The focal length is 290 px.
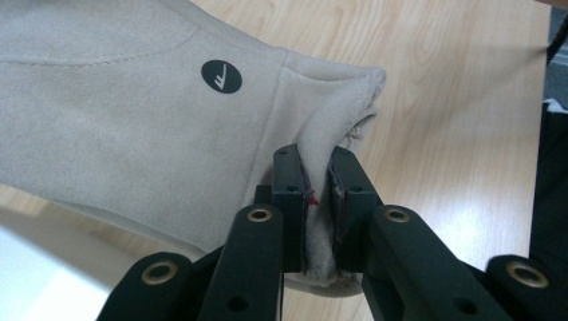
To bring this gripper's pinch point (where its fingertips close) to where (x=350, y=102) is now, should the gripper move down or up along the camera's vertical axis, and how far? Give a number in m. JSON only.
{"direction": "up", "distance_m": 0.034}

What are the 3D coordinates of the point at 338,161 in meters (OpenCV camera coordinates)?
(0.018, 0.000, 0.097)

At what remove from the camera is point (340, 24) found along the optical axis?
1.277 feet

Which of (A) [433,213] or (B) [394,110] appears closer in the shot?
(A) [433,213]

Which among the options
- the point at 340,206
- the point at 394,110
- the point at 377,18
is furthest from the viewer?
the point at 377,18

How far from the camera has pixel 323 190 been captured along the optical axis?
0.302 feet

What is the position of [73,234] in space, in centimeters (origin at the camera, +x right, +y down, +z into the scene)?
(-18.3, 6.4, 25.0)

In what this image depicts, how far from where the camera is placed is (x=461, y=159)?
11.23 inches

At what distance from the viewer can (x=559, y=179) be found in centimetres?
31.5

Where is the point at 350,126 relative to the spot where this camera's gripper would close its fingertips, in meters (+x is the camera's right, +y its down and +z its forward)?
(0.019, -0.022, 0.011)

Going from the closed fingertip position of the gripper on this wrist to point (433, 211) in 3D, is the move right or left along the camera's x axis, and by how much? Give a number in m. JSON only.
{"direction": "right", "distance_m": 0.128}

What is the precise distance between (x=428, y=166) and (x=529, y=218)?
0.093 m

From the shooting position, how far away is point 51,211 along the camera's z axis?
0.320 m

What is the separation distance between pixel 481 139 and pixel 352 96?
229 millimetres

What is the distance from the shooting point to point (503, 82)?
1.041 feet

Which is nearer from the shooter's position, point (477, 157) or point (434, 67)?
point (477, 157)

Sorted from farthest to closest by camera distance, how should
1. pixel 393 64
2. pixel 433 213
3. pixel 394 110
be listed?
pixel 393 64 → pixel 394 110 → pixel 433 213

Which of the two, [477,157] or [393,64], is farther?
[393,64]

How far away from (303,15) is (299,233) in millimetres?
399

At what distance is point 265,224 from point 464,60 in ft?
1.207

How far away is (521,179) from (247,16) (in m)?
0.390

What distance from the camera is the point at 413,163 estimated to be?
0.954ft

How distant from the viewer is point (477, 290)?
49mm

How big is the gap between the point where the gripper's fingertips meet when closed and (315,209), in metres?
0.026

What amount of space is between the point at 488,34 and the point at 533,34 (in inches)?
1.90

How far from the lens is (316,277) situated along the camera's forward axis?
8.2 cm

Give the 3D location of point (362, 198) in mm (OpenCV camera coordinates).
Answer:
(21, 10, 77)
